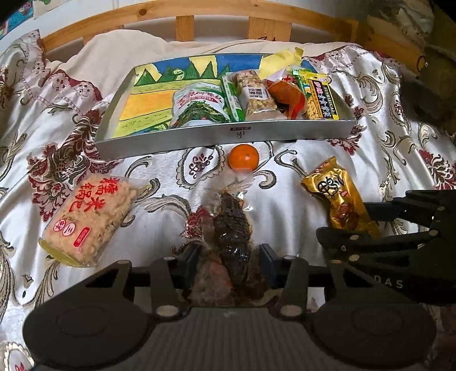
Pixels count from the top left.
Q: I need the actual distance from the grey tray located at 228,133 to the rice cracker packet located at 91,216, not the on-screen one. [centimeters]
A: Roughly 18 centimeters.
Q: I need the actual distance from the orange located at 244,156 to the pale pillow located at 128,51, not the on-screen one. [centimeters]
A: Roughly 40 centimeters.
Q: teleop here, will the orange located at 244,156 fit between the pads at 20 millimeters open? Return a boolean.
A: false
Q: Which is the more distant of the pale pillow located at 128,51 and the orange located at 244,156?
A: It would be the pale pillow.
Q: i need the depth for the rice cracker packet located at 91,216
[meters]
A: I'd estimate 0.16 meters.
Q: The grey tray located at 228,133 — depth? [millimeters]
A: 243 millimeters from the camera.
